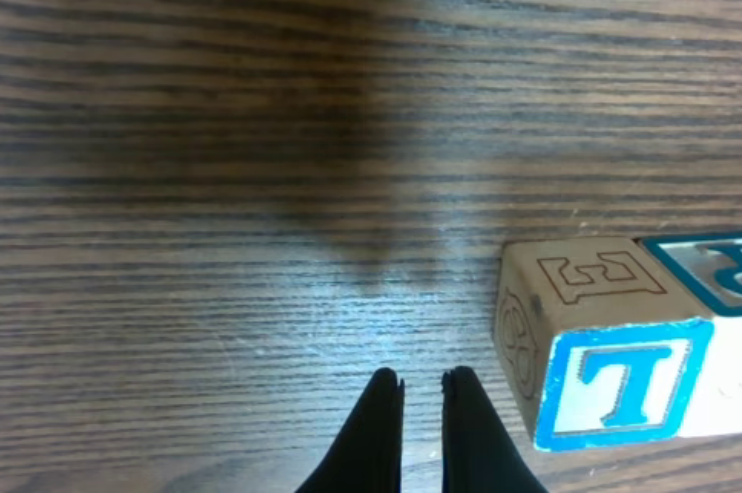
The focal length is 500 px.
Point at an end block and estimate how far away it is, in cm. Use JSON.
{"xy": [600, 331], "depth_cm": 8.5}
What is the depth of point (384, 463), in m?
0.063
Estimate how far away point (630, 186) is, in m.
0.106
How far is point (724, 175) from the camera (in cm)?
10.7
